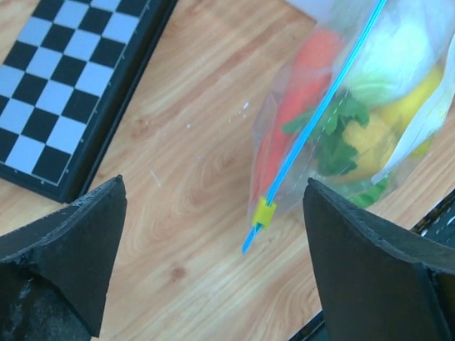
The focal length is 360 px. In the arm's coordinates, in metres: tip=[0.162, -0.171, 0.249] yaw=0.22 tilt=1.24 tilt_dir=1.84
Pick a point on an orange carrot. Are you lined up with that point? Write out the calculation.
Orange carrot: pixel (304, 82)
Where the gripper would land if lowered vertically: (249, 239)
Gap right in the picture ≈ 0.050 m
Gap up in the picture ≈ 0.094 m
Picture right, in the arm's axes = (cos(yaw), sin(yaw)) = (cos(0.22), sin(0.22)) = (0.976, 0.218)
Picture up, in the arm's axes = (-sin(yaw), cos(yaw)) = (-0.218, 0.976)
Move = gap right · picture right + gap up · picture up = 0.050 · (0.976, 0.218) + 0.094 · (-0.218, 0.976) = (0.028, 0.103) m
Goal = tip + move = (0.162, -0.171) + (0.028, 0.103) = (0.190, -0.068) m
Length of the move = √(0.028² + 0.103²) = 0.107 m
Lined up (within 0.02 m)? 0.107 ≥ 0.02, so no
